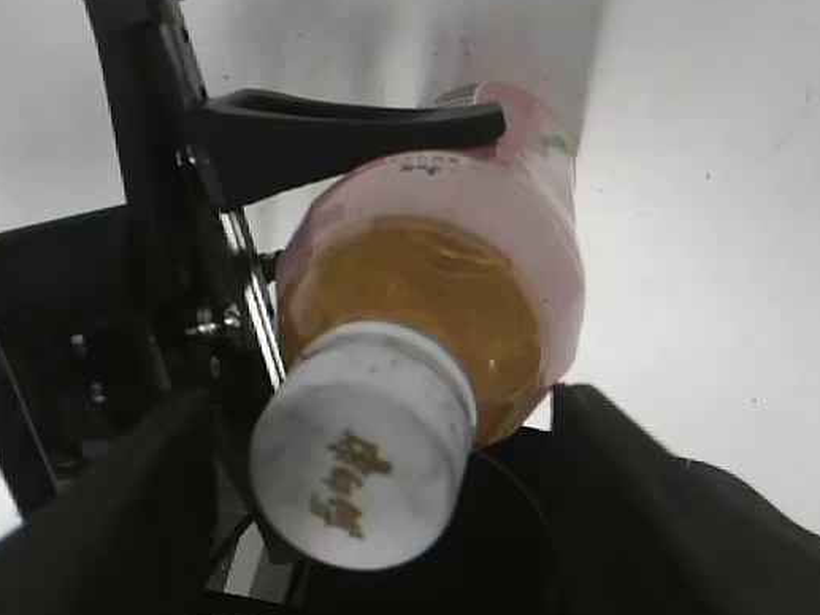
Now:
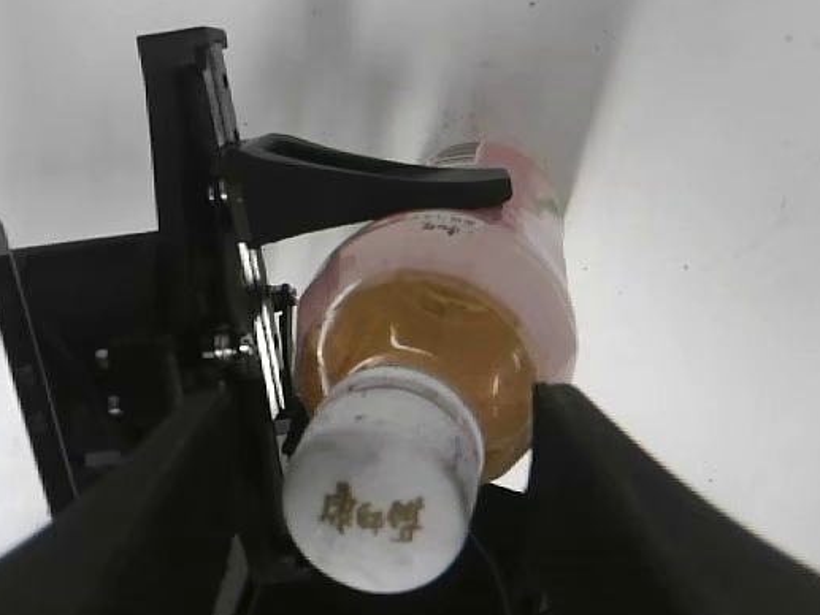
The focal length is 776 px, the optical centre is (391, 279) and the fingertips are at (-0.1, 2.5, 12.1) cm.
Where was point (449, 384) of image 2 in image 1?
[435, 339]
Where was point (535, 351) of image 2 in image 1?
[532, 294]
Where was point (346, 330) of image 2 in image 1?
[321, 289]
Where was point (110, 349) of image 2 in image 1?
[85, 334]
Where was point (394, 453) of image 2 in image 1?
[363, 418]
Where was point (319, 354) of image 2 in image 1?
[296, 317]
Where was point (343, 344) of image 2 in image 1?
[319, 305]
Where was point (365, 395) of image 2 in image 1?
[330, 356]
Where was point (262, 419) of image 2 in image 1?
[262, 393]
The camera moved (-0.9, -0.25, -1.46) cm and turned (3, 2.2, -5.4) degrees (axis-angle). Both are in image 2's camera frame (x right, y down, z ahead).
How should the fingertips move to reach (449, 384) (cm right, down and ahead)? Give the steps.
Same point in image 1: (435, 339)
Lens distortion: small
Without the rotation = (435, 339) rotated by (-3, -2.2, 5.4) degrees = (398, 382)
Parallax in x = 398 - 449 = -51 px
Pixels from centre = 398 - 391 = 7 px
Depth = (focal length × move right - pixels from centre × move ahead) / parallax = (776 × (-0.9) - 7 × (-1.46)) / (-51) = (-698.4 - (-10.22)) / (-51) = -688.18 / (-51) = 13.5 cm
Right of the camera = (x - centre x) × depth / focal length = (449 - 391) × 13.5 / 776 = 1.0 cm
Down from the camera = (y - centre y) × depth / focal length = (384 - 279) × 13.5 / 776 = 1.8 cm
Offset = (right, down, depth) - fingertips = (1.0, 1.8, 13.5) - (-0.1, 2.5, 12.1) = (1.1, -0.7, 1.4) cm
Between the fingers? no
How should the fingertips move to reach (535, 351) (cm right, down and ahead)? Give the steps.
Same point in image 1: (532, 294)
Lens distortion: small
Without the rotation = (532, 294) rotated by (-3, -2.2, 5.4) degrees = (498, 346)
Parallax in x = 498 - 535 = -37 px
Pixels from centre = 498 - 391 = 107 px
Depth = (focal length × move right - pixels from centre × move ahead) / parallax = (776 × (-0.9) - 107 × (-1.46)) / (-37) = (-698.4 - (-156.22)) / (-37) = -542.18 / (-37) = 14.7 cm
Right of the camera = (x - centre x) × depth / focal length = (535 - 391) × 14.7 / 776 = 2.7 cm
Down from the camera = (y - centre y) × depth / focal length = (351 - 279) × 14.7 / 776 = 1.4 cm
Offset = (right, down, depth) - fingertips = (2.7, 1.4, 14.7) - (-0.1, 2.5, 12.1) = (2.8, -1.1, 2.6) cm
Between the fingers? no
